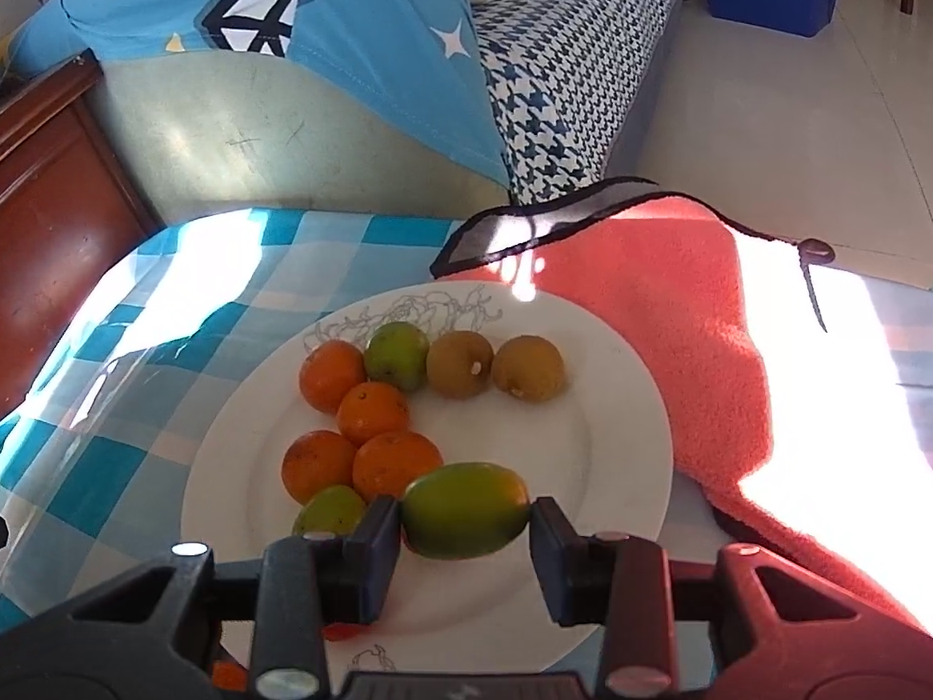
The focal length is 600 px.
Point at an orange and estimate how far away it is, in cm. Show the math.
Pixel: (334, 368)
Opposite edges: (305, 401), (356, 347)
Span in pixels = √((356 − 305)² + (401 − 347)²) = 74 px
Actual span ≈ 3.3 cm
Distance from the camera = focal length × actual span / span in pixels = 600 × 3.3 / 74 = 26.8 cm
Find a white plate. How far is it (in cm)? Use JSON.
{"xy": [596, 447], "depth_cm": 21.9}
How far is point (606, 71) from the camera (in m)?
0.613
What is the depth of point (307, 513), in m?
0.205
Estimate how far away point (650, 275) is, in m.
0.253
